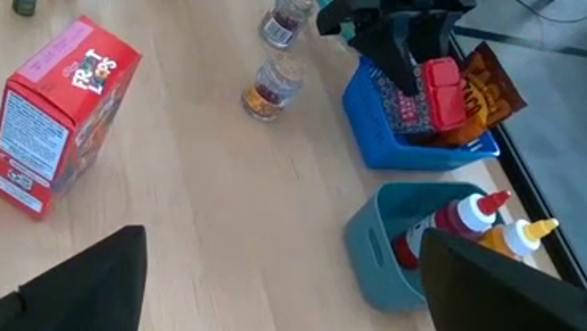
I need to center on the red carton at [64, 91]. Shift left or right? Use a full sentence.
To line up with the red carton, the gripper must shift left.
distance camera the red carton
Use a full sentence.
From the lens, the red carton is about 27 cm away.
